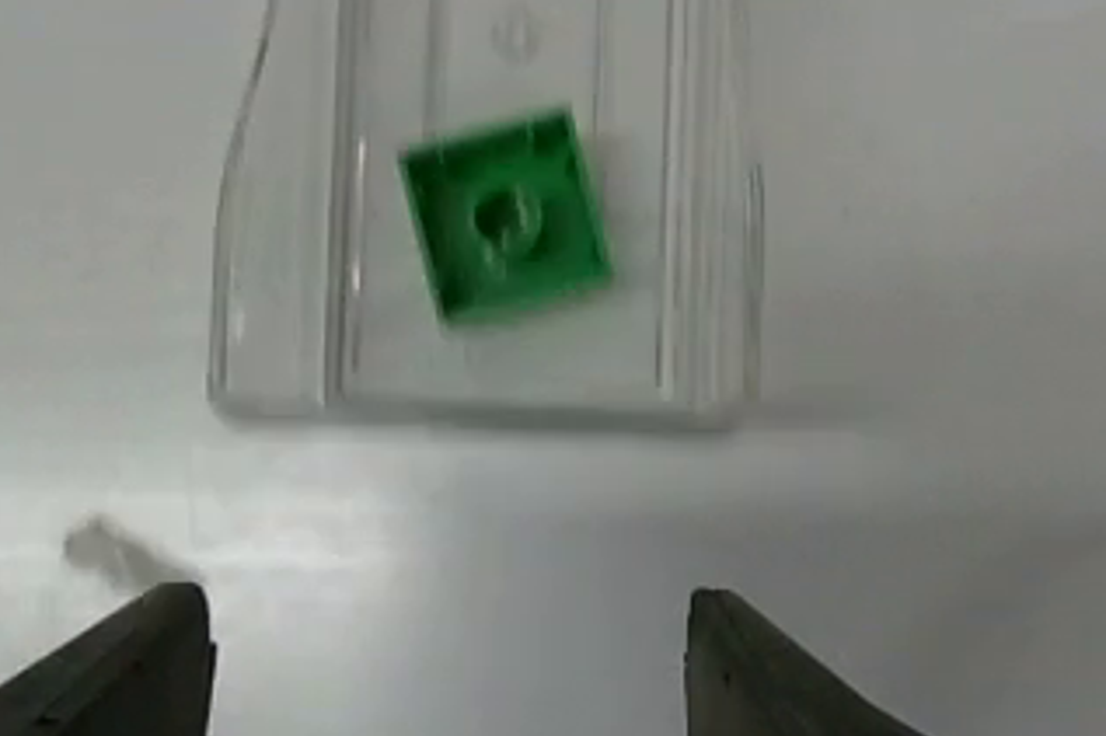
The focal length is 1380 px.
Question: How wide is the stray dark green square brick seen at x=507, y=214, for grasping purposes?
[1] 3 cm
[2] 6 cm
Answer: 1

